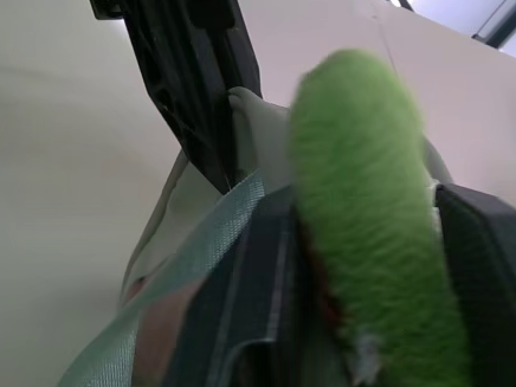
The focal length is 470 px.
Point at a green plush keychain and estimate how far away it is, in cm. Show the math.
Location: (375, 250)
Endpoints: (320, 261), (439, 235)
Size in pixels = sqrt((439 - 320)**2 + (261 - 235)**2) = 122 px
Physical size ~ 2.0 cm
Distance = focal length * physical size / size in pixels = 470 * 2.0 / 122 = 7.7 cm
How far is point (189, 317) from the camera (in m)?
0.062
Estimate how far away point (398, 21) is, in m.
0.601
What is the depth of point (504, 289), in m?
0.062
